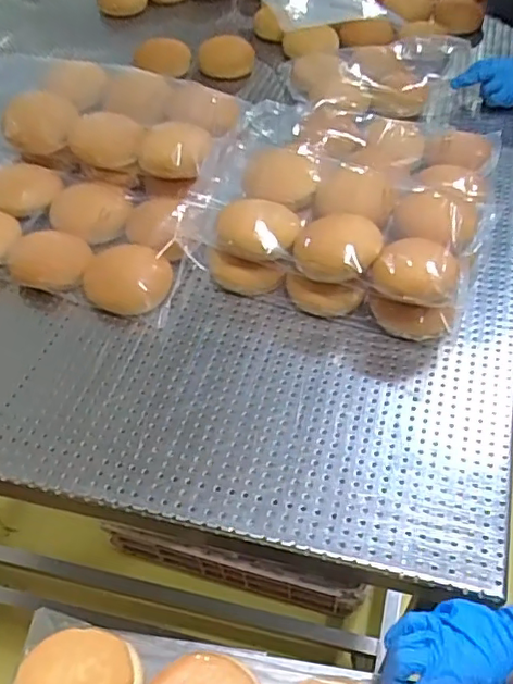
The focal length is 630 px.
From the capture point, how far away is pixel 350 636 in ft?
3.667

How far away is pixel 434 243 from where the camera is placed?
0.717m

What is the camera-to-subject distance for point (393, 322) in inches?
27.73

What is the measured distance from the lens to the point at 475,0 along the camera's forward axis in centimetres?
132.6

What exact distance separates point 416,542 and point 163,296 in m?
0.403

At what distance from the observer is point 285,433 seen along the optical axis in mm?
642

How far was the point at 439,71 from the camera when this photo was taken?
1107mm

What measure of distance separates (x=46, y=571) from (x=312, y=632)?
56.0 cm

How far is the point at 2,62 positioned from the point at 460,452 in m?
0.852

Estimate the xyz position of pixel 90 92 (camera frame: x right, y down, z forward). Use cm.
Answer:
(-24.3, -36.8, 98.3)

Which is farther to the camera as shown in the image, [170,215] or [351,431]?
[170,215]

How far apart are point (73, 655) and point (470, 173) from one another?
0.751 m

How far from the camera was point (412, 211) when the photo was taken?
0.764 m

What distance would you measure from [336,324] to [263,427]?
0.169 meters

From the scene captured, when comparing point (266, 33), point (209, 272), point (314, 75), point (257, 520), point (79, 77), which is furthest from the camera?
point (266, 33)

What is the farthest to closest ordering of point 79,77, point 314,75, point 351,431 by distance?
point 314,75 > point 79,77 > point 351,431

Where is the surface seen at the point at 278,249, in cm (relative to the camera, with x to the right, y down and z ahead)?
(2.7, -10.4, 71.8)

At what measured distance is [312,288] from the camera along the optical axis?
2.382ft

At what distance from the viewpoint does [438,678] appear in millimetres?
450

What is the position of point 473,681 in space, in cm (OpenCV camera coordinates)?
(16.4, 25.7, 44.7)

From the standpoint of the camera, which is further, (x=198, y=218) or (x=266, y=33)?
(x=266, y=33)

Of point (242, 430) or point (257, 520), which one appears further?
point (242, 430)

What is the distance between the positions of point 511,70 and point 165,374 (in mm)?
777
